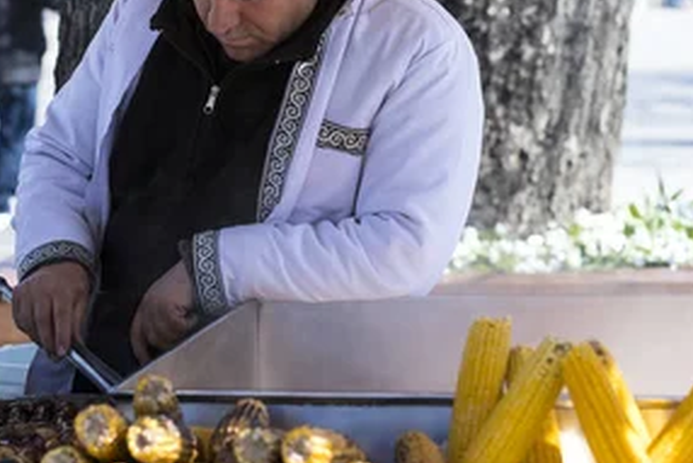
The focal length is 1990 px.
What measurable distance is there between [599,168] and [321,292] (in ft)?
18.4

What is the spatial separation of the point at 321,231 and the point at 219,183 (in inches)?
11.2

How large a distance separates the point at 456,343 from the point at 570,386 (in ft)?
3.57

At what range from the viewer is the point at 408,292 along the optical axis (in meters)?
4.01

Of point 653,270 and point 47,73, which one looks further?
point 47,73

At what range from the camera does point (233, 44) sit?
160 inches

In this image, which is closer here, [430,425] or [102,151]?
[430,425]

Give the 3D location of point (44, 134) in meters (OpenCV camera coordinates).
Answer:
(-0.67, -0.22, 4.43)

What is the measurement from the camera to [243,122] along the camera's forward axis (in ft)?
13.4

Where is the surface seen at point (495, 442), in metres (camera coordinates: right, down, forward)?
(0.21, 0.29, 2.77)

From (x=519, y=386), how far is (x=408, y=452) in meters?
0.18

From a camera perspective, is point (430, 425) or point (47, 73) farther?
point (47, 73)

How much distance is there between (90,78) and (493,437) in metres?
1.95

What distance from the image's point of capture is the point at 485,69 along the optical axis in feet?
29.4

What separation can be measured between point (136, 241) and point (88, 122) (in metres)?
0.38

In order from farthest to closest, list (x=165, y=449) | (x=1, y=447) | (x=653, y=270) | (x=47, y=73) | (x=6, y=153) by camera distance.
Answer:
(x=47, y=73), (x=6, y=153), (x=653, y=270), (x=1, y=447), (x=165, y=449)

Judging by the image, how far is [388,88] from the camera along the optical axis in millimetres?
4020

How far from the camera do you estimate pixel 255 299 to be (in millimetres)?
3878

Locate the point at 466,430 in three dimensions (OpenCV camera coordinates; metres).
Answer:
(0.17, 0.28, 2.87)

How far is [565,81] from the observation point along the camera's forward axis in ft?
29.9

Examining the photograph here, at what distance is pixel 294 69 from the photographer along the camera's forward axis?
159 inches

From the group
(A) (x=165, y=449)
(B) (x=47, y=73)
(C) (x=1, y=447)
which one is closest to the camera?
(A) (x=165, y=449)

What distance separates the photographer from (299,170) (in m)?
4.03
